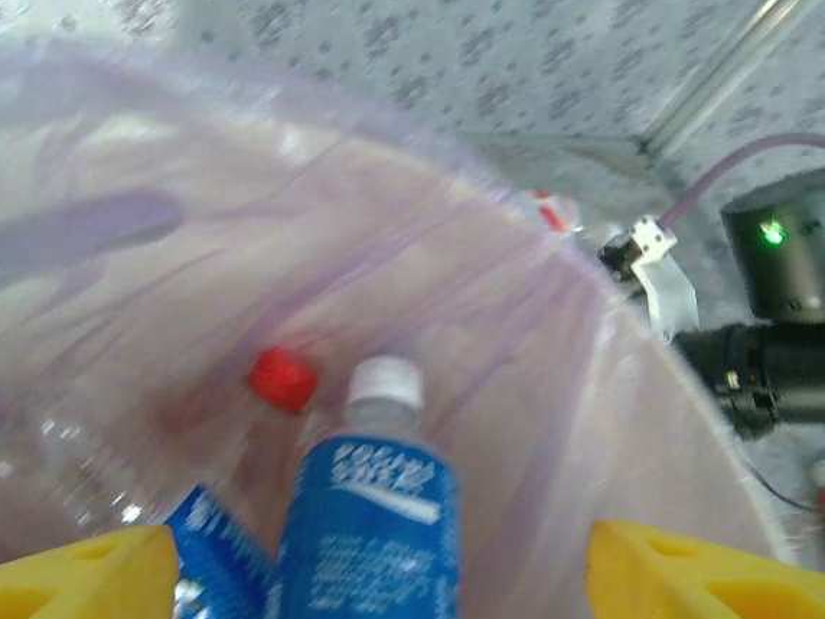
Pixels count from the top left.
Prompt: To make the white cap at [384, 381] bump the pink liner at [508, 282] by a sideways shove, should the shove go rightward or leftward, as the camera sees it?
Response: Rightward

Prompt: If the blue-label bottle at [367, 550] were turned to face the pink liner at [508, 282], would it be facing to the left or right in the photo?
Response: Right

Prompt: If a gradient fades the image to black at its bottom edge, which of the blue-label bottle at [367, 550] or the pink liner at [508, 282] would be dimmed more?
Response: The blue-label bottle

